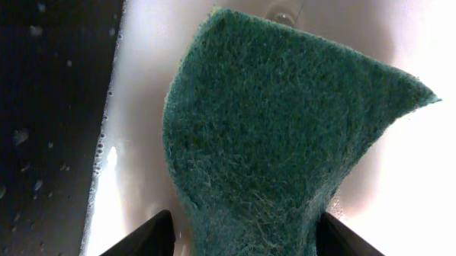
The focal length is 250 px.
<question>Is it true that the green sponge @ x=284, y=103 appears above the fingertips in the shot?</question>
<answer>Yes.</answer>
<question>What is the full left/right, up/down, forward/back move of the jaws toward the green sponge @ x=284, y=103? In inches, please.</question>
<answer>Shift 0 in to the right, 2 in up and 0 in back.</answer>
